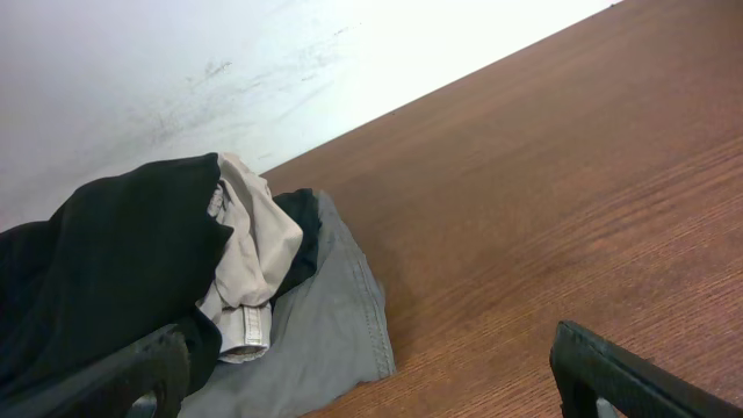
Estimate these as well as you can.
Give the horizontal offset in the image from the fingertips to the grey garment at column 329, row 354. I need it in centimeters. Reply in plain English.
The left/right gap between the gripper fingers and the grey garment at column 329, row 354 measures 2.8 centimeters left.
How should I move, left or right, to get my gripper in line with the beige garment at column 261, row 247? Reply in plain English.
With the gripper as reference, the beige garment at column 261, row 247 sits to the left.
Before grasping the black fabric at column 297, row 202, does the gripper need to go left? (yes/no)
Yes
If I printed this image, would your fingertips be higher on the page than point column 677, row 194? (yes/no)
No.
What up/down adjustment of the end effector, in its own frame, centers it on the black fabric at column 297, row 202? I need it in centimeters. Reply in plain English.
For the arm to point straight at the black fabric at column 297, row 202, its up/down shift in the gripper frame is 8.7 centimeters down.
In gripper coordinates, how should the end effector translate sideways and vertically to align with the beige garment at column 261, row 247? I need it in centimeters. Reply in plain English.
To line the gripper up with the beige garment at column 261, row 247 in its own frame, it should move 7.5 centimeters left and 6.4 centimeters down.
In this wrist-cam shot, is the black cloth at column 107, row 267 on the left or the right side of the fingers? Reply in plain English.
Relative to my fingers, the black cloth at column 107, row 267 is on my left.
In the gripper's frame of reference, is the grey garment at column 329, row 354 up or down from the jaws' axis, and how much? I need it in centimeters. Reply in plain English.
The gripper's vertical error to the grey garment at column 329, row 354, expressed in its own frame, is 12.1 centimeters down.
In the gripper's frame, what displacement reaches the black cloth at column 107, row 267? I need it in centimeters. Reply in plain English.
In the gripper's own frame, the offset from the fingertips to the black cloth at column 107, row 267 is 15.3 centimeters left, 5.3 centimeters down and 10.8 centimeters forward.
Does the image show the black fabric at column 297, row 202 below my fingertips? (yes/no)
No.
